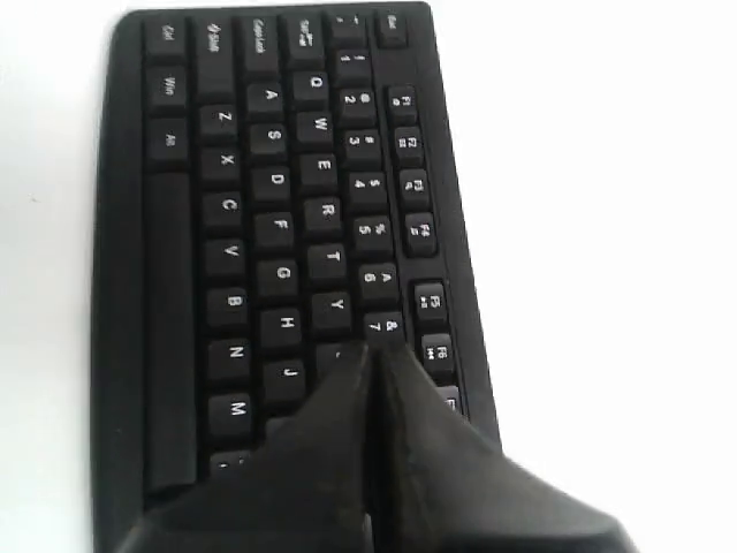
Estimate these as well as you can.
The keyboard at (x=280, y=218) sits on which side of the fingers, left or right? Left
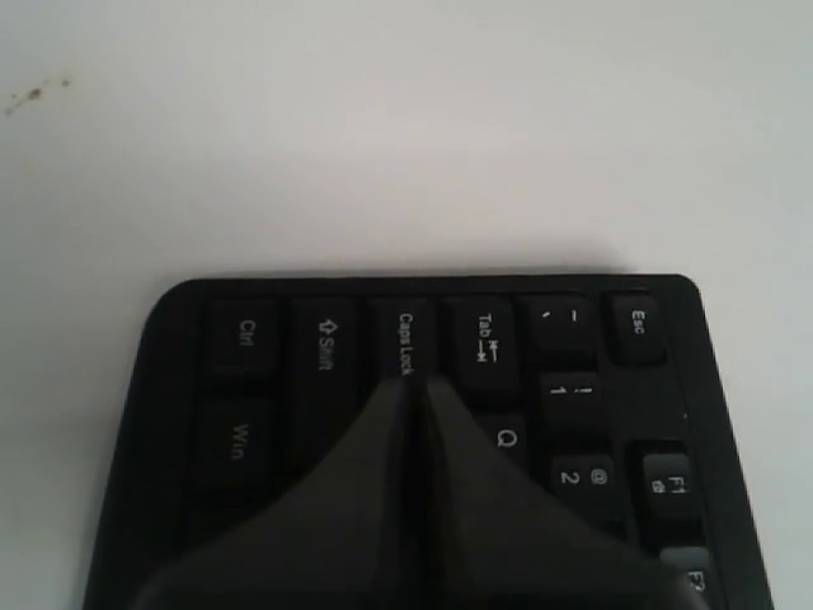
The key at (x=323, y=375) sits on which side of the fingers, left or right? Left
